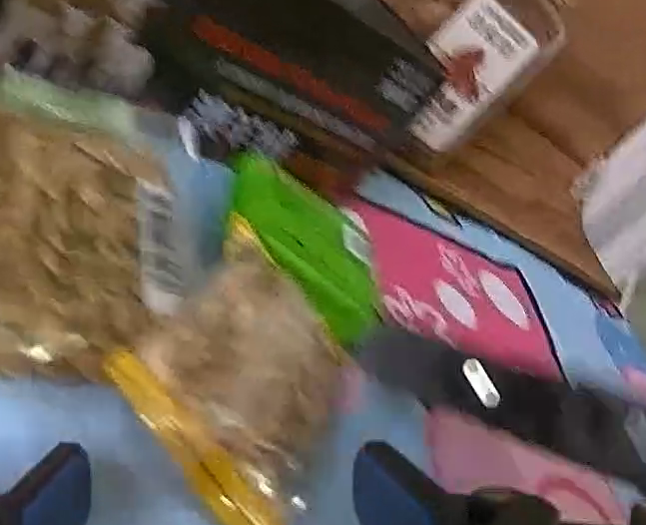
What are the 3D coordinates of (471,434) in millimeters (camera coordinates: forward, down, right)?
(284, 67, 59)

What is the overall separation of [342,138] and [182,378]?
0.165 meters

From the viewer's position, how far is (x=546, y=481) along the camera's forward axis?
305 millimetres

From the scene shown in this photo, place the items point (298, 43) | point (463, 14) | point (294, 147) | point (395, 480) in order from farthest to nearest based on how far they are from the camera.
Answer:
1. point (463, 14)
2. point (294, 147)
3. point (298, 43)
4. point (395, 480)

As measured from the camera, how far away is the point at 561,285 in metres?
0.520

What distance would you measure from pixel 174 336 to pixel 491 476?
154 mm

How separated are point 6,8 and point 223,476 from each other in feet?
0.531

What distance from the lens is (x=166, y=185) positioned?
0.669 ft

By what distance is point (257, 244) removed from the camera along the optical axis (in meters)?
0.225

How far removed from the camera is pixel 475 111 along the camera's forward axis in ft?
1.459

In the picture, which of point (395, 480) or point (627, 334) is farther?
point (627, 334)

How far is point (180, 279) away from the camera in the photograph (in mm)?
195

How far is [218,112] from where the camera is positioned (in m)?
0.277

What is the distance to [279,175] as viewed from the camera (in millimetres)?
281

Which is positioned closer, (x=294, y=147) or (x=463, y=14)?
(x=294, y=147)

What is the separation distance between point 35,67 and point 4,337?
119 millimetres

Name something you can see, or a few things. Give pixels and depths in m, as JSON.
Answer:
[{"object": "small nut bag", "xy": [239, 397], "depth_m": 0.175}]

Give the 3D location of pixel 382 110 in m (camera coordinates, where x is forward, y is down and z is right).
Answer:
(0.305, -0.063, 0.026)
